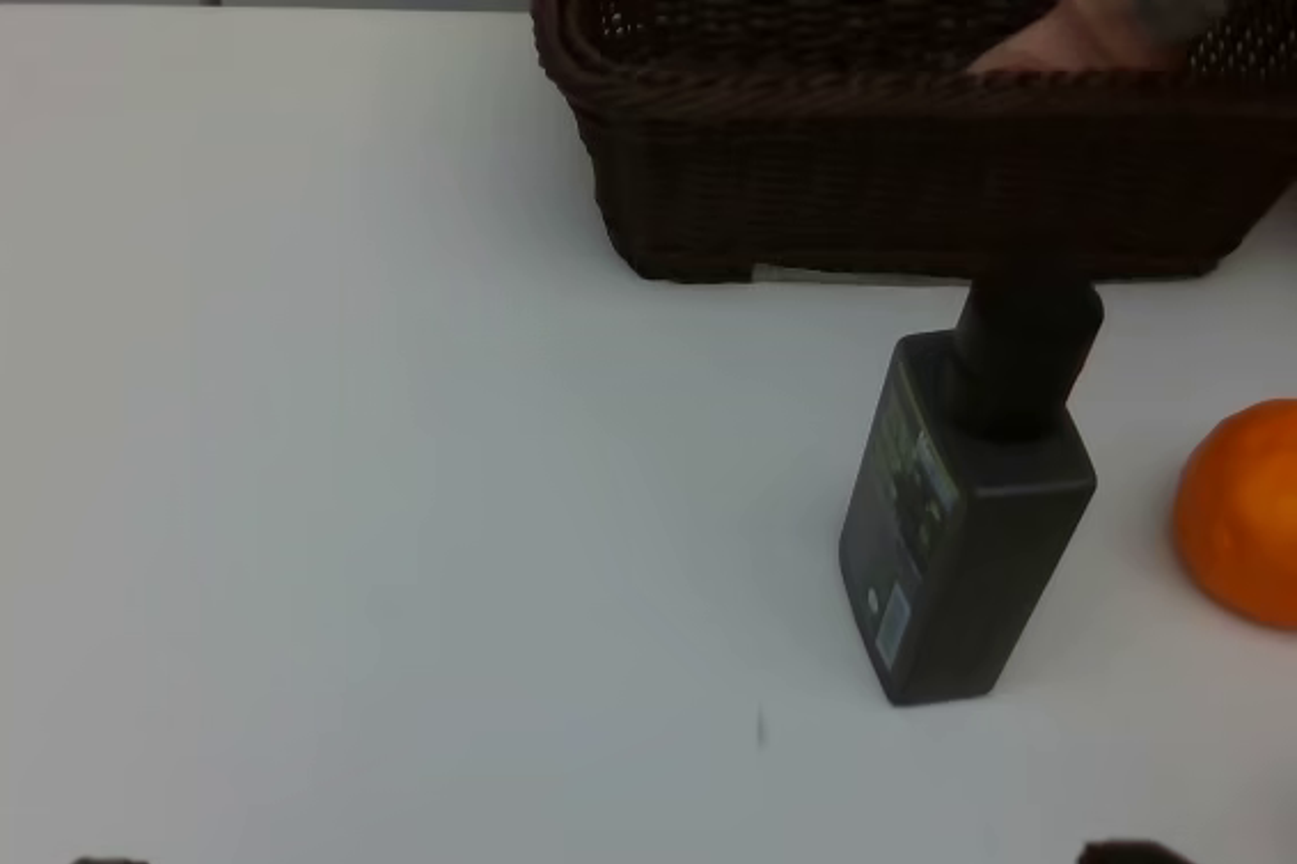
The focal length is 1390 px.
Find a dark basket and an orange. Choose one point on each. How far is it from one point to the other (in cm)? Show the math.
Dark basket: at (796, 134), depth ≈ 47.4 cm
Orange: at (1238, 484), depth ≈ 43.9 cm
Offset in the image plane ≈ 17.8 cm
Depth offset = 47.4 - 43.9 = 3.5 cm
Distance = √(offset in the image plane² + depth offset²) = √(17.8² + 3.5²) = 18.1 cm
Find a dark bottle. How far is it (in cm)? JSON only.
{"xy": [979, 480], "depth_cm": 35.6}
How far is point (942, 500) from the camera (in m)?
0.369
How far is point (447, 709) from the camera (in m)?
0.431
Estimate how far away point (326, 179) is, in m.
0.604
